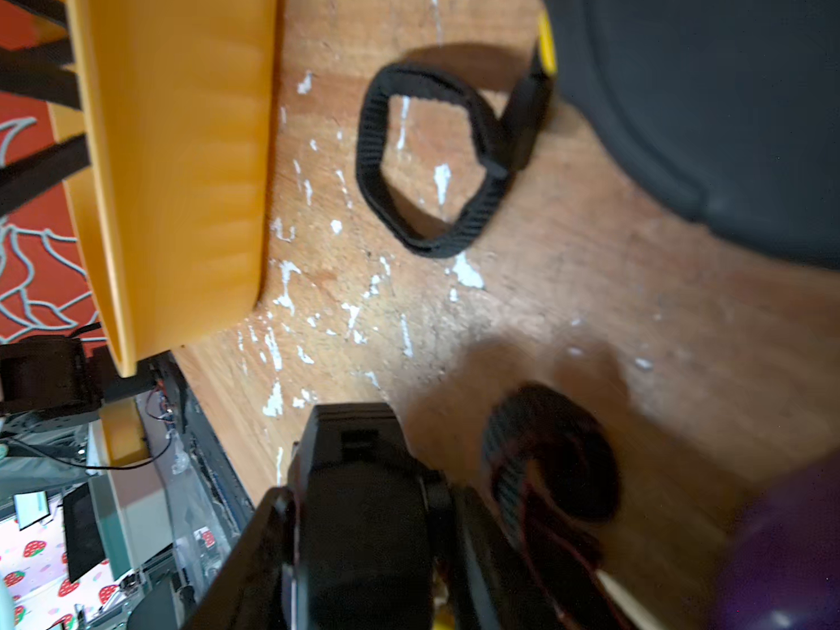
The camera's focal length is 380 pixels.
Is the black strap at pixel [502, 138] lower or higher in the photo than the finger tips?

Higher.

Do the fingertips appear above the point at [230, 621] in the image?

Yes.

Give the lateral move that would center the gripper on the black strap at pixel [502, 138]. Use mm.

Right: 24 mm.

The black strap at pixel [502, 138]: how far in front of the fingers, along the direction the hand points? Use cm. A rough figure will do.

Approximately 2 cm.

